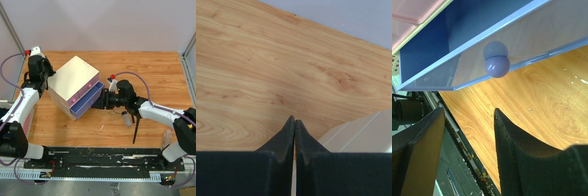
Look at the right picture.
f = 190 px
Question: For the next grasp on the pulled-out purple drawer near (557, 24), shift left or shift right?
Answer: Right

